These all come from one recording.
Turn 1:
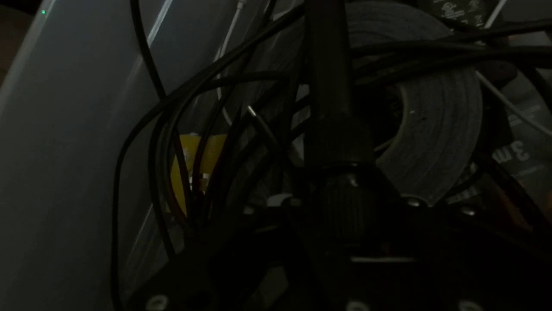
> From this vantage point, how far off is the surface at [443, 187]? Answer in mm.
Roughly 172 mm.
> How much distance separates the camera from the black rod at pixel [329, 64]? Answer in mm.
Maybe 168 mm.
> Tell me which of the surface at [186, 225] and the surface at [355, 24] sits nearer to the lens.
The surface at [355, 24], by the look of it.
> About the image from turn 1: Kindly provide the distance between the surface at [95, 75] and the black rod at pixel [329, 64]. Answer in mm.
It comes to 148 mm.
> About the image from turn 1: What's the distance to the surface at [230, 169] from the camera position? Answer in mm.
Somewhere near 230 mm.
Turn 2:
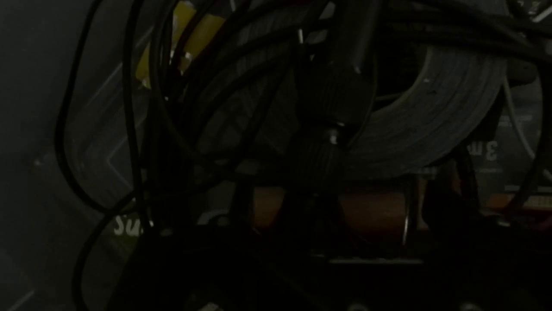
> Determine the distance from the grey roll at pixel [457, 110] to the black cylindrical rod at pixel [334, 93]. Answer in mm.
That's roughly 76 mm.
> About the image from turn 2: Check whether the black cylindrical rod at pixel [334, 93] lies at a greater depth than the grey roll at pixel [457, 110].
Nope
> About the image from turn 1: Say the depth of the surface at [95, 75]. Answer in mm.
Estimated at 202 mm.
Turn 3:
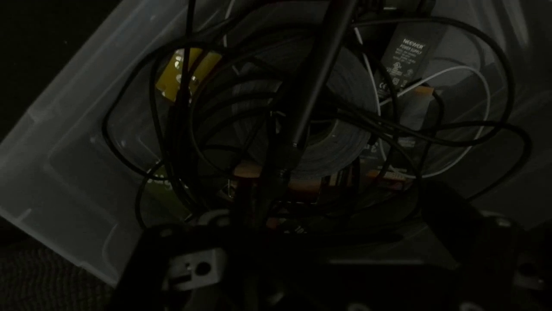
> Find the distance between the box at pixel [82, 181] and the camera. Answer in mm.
Maybe 373 mm.
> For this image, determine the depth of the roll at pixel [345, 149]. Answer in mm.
Its depth is about 340 mm.
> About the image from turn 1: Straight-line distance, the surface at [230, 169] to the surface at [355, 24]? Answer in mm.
It comes to 132 mm.
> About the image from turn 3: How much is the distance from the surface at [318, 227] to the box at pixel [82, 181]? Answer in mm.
approx 313 mm
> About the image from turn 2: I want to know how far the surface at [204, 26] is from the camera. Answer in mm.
Looks like 241 mm.
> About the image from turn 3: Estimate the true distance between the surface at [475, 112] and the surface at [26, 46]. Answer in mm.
Roughly 531 mm.
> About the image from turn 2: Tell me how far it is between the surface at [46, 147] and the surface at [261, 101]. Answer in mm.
About 199 mm, straight-line.
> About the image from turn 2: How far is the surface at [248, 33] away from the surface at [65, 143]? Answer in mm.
It's about 180 mm.
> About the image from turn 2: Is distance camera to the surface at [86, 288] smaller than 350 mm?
Yep
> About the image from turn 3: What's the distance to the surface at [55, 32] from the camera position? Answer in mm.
Somewhere near 353 mm.
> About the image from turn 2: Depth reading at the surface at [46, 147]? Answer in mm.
About 261 mm from the camera.
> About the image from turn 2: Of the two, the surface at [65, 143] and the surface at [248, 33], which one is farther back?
Farther: the surface at [65, 143]
